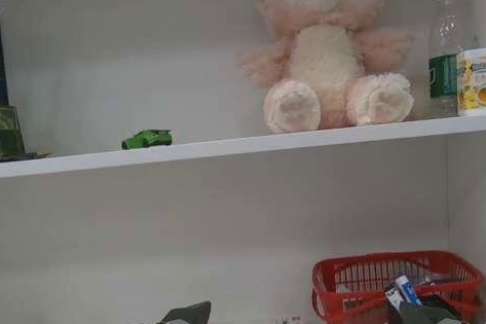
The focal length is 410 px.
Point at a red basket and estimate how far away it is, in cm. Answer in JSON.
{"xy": [348, 283], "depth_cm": 75.0}
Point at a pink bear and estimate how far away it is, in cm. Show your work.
Position in the image: (328, 67)
Endpoints: (265, 48), (410, 43)
Apparent span = √((410 - 265)² + (48 - 43)²) = 145 px
Physical span ≈ 20.8 cm
Distance = focal length · physical span / apparent span = 410 · 20.8 / 145 = 58.8 cm
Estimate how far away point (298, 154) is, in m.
0.724
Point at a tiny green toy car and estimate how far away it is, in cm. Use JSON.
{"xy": [147, 138], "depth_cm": 53.0}
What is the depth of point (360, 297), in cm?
57.5
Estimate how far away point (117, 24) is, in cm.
69.6
